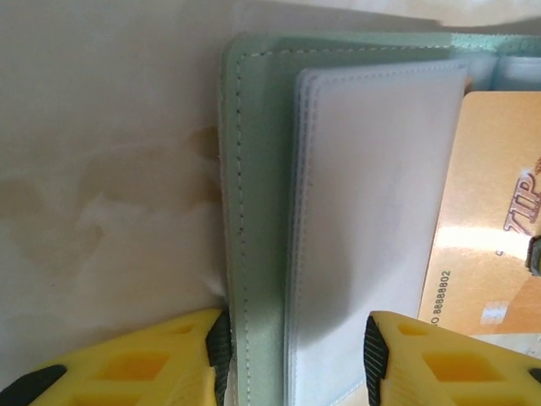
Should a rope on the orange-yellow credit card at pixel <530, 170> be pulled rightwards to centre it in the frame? no
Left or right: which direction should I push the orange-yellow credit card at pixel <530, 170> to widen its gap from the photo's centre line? right
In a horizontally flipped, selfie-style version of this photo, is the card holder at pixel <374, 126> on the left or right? left
